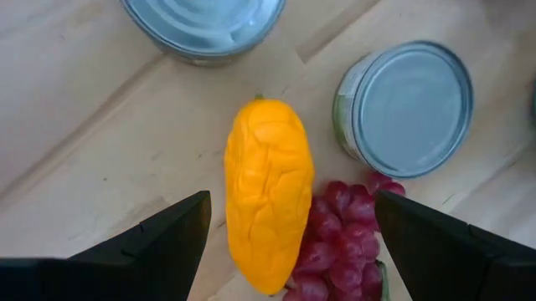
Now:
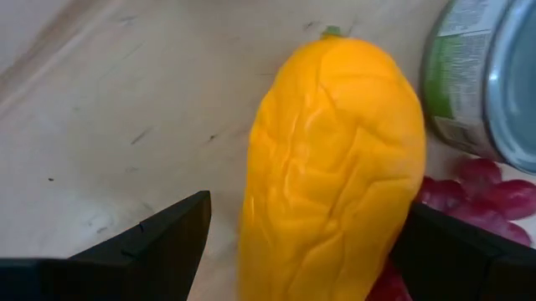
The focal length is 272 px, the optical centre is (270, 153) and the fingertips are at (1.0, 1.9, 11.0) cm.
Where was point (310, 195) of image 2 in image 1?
[251, 184]
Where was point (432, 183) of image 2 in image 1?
[344, 185]
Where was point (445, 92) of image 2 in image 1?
[342, 128]
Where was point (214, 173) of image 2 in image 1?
[202, 177]
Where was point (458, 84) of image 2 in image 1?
[345, 124]
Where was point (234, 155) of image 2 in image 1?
[214, 166]
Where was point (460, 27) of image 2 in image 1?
[345, 91]
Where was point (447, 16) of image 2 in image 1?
[342, 83]
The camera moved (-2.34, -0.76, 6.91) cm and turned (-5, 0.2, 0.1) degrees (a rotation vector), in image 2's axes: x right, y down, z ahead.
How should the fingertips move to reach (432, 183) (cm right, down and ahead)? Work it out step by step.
Match in image 1: (344, 185)
Lens distortion: small
Corrected for the turn = (344, 185) rotated by (5, -0.2, -0.1) degrees = (343, 161)
Shift in x = 343 - 432 = -89 px
Pixels from centre = 343 - 270 = 73 px
Depth = (focal length * move right - pixels from centre * move ahead) / shift = (272 * (-2.34) - 73 * 6.91) / (-89) = (-636.48 - 504.43) / (-89) = -1140.91 / (-89) = 12.8 cm
Right of the camera = (x - centre x) * depth / focal length = (432 - 270) * 12.8 / 272 = 7.6 cm
Down from the camera = (y - centre y) * depth / focal length = (183 - 153) * 12.8 / 272 = 1.4 cm
Offset = (right, down, depth) - fingertips = (7.6, 1.4, 12.8) - (1.0, 1.9, 11.0) = (6.6, -0.5, 1.8) cm
Between the fingers? no
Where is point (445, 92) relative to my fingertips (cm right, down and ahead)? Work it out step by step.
Match in image 1: (342, 128)
Lens distortion: small
Corrected for the turn = (342, 128) rotated by (5, -0.2, -0.1) degrees = (342, 104)
Shift in x = 342 - 445 = -103 px
Pixels from centre = 342 - 270 = 72 px
Depth = (focal length * move right - pixels from centre * move ahead) / shift = (272 * (-2.34) - 72 * 6.91) / (-103) = (-636.48 - 497.52) / (-103) = -1134 / (-103) = 11.0 cm
Right of the camera = (x - centre x) * depth / focal length = (445 - 270) * 11.0 / 272 = 7.1 cm
Down from the camera = (y - centre y) * depth / focal length = (92 - 153) * 11.0 / 272 = -2.5 cm
Offset = (right, down, depth) - fingertips = (7.1, -2.5, 11.0) - (1.0, 1.9, 11.0) = (6.1, -4.4, 0.0) cm
Between the fingers? no
